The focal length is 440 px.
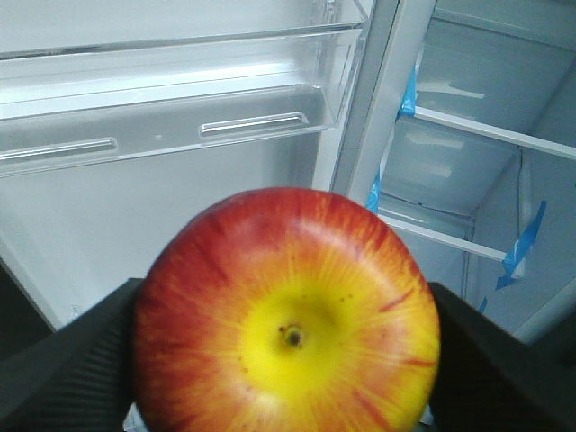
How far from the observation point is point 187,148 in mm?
309

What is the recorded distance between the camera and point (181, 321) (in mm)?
88

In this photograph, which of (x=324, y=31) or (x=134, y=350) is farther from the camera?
(x=324, y=31)

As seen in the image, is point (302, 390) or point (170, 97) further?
point (170, 97)

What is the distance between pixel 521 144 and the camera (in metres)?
0.611

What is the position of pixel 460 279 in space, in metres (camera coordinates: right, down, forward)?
(0.420, 0.191, 1.068)

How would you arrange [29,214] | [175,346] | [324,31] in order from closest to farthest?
[175,346] → [324,31] → [29,214]

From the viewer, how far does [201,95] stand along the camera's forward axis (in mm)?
335

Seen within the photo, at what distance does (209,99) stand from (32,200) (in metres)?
0.190

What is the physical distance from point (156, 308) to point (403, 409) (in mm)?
52

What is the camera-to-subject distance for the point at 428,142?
1.048 meters

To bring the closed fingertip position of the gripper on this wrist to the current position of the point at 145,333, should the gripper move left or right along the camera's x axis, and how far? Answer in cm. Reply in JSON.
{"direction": "left", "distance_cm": 2.8}

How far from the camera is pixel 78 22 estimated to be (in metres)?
0.301

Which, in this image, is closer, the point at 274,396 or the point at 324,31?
the point at 274,396

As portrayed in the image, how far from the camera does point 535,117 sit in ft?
3.023

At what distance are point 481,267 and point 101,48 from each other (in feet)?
3.082

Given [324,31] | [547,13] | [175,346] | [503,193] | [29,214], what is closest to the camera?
[175,346]

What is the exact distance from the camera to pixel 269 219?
9.7 cm

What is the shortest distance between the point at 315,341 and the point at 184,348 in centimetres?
2.7

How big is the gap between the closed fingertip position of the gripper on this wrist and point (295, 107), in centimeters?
23.9

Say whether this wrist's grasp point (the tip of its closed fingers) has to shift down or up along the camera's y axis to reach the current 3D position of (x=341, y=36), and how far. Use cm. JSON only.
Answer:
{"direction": "up", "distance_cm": 13.4}

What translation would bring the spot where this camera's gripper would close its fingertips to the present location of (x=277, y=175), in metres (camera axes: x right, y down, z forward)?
(-0.007, -0.056, 0.351)

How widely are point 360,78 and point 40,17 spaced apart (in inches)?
10.47

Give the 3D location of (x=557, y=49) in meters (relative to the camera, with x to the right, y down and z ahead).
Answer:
(0.496, -0.272, 0.815)

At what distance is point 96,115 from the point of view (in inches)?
12.39

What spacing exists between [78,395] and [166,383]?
2.1 centimetres

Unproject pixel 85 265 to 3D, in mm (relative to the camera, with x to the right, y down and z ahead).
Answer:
(-214, 72, 489)
